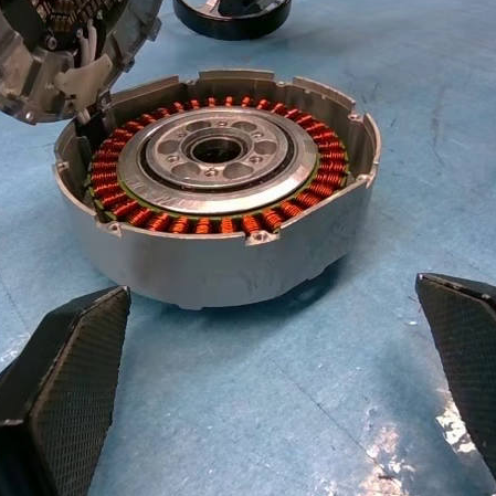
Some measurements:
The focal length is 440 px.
Prompt: How broad is the housing @ (214,207) (millimeters)? No need to be exact. Just the number.
Response: 78

Prompt: what depth is the housing @ (214,207) at
I need it in millimeters. No need to be exact. Just the number.
Response: 113

Prompt: What is the depth value of the lid @ (33,30) (millimeters)? No need to be exact. Just the number.
Response: 108

